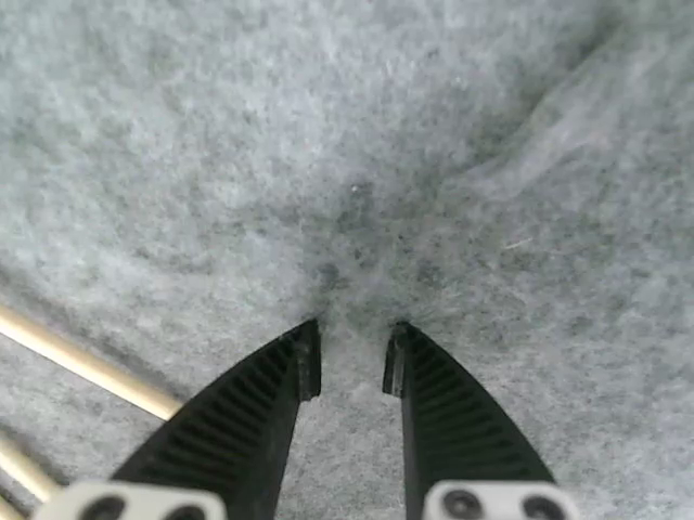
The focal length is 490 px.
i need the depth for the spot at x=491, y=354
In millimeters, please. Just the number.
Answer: 120
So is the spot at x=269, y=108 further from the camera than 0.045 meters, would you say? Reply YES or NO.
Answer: YES
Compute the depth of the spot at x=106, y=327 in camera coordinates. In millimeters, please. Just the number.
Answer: 120
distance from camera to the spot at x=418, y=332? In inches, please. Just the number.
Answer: 4.5
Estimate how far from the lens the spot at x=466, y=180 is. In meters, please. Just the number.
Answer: 0.099
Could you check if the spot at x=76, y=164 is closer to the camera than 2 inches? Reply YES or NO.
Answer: NO
